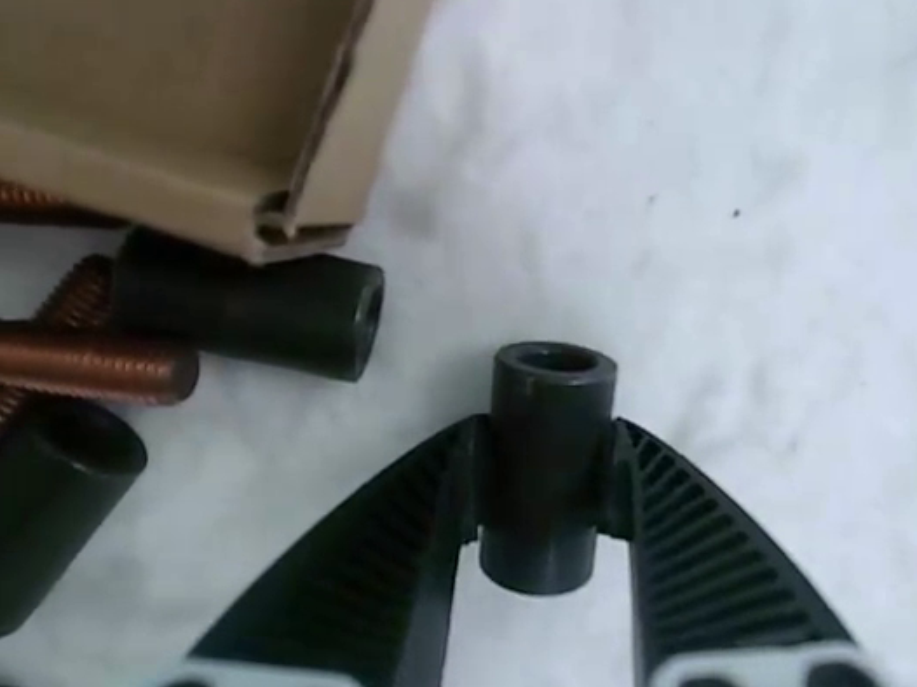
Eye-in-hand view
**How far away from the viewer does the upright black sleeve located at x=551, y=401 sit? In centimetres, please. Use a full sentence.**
The camera is separated from the upright black sleeve located at x=551, y=401 by 11.1 cm.

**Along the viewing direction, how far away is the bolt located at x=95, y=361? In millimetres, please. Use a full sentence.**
The distance between the lens and the bolt located at x=95, y=361 is 107 mm.

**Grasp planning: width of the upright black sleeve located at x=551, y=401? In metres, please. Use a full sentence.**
In reality, the upright black sleeve located at x=551, y=401 is 0.017 m wide.

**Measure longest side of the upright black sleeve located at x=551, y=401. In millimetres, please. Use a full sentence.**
The longest side of the upright black sleeve located at x=551, y=401 is approximately 38 mm.

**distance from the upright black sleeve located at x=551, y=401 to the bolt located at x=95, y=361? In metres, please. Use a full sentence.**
A straight line from the upright black sleeve located at x=551, y=401 to the bolt located at x=95, y=361 would be 0.062 m long.

